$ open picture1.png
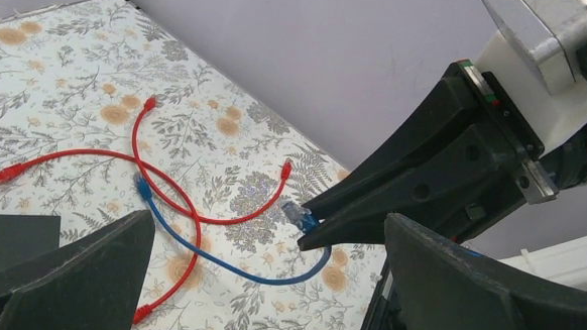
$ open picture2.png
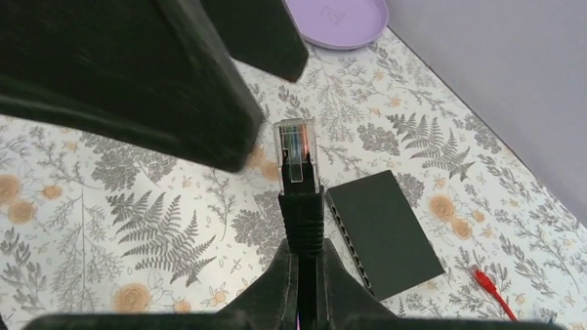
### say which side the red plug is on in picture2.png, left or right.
right

